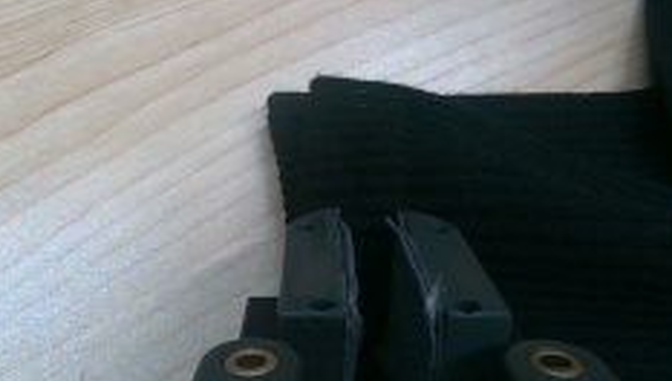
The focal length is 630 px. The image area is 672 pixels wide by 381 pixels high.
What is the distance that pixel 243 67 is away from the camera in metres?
0.146

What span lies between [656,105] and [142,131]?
0.388 feet

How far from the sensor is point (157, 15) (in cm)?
14.9

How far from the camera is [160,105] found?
138 mm

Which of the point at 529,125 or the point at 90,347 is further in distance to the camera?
the point at 529,125

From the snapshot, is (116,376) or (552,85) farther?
(552,85)

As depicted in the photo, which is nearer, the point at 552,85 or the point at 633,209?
the point at 633,209

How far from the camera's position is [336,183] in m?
0.114

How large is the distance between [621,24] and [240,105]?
0.340 feet

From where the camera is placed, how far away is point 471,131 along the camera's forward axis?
0.423 feet

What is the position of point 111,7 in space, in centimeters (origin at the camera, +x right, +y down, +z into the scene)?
(-5.3, -4.3, 14.8)

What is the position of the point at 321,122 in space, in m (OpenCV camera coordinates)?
(-0.003, -0.013, 0.121)

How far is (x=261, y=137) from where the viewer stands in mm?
137

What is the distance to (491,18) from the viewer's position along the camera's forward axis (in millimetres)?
165

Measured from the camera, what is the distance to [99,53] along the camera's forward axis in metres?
0.142

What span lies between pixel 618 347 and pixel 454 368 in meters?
0.052

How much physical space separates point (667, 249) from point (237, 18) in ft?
0.345
